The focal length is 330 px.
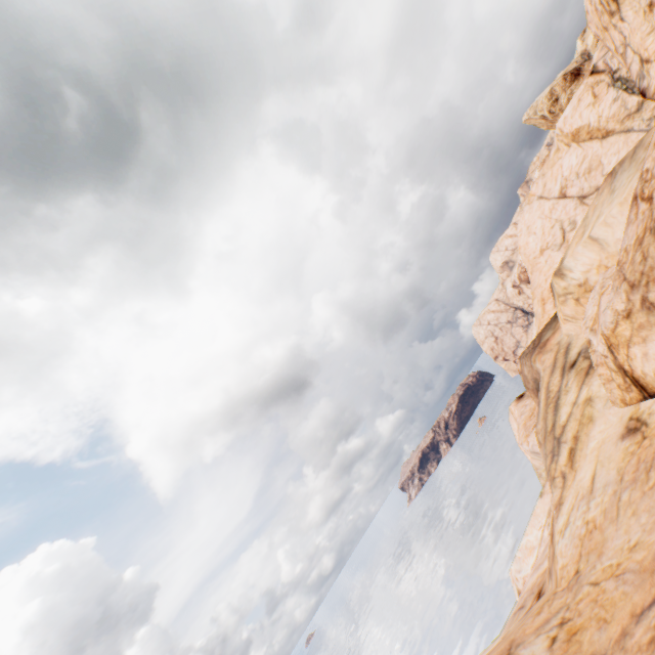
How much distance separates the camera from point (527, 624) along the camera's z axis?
604cm

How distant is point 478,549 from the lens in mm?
74250

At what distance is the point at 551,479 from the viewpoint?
384 inches

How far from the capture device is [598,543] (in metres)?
5.88

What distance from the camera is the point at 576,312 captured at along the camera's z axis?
1081 centimetres

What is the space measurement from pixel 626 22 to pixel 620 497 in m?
14.1

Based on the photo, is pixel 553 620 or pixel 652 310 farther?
pixel 652 310

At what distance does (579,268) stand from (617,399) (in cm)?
382

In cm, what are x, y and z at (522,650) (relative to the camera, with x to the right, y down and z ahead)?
(323, 535, 543)

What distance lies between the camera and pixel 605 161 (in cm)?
1698

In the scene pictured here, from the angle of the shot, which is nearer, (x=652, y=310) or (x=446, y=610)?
(x=652, y=310)

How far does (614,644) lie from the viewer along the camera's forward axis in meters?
3.78

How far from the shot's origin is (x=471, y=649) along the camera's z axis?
53406 mm

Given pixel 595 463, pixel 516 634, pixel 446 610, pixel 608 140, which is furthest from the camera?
pixel 446 610

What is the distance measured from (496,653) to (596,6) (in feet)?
61.9

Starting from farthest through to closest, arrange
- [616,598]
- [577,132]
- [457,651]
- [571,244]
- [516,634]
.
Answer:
[457,651] → [577,132] → [571,244] → [516,634] → [616,598]

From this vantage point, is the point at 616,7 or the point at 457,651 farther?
the point at 457,651

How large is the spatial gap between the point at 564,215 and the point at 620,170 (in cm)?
1393

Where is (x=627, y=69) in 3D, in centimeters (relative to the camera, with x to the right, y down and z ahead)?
(1014, -872, 1105)

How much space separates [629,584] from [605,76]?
2145 cm

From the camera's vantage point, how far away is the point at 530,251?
23.3m

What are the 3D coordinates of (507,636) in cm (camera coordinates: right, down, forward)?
(408, 700, 743)

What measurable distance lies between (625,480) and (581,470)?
8.63 feet
